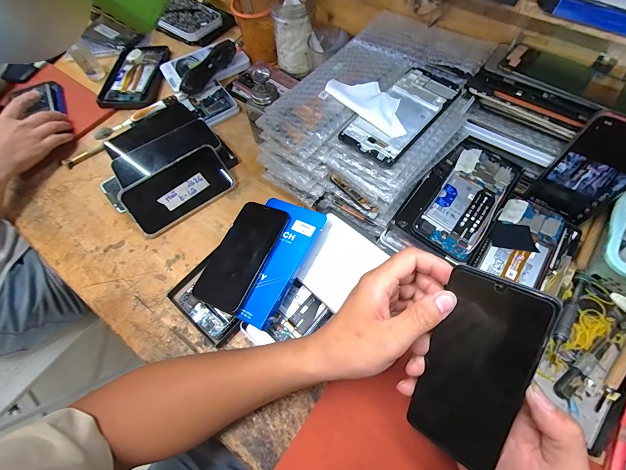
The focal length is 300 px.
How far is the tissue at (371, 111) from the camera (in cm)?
35.2
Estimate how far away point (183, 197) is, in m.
0.442
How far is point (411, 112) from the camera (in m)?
0.343
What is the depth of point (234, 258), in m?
0.359
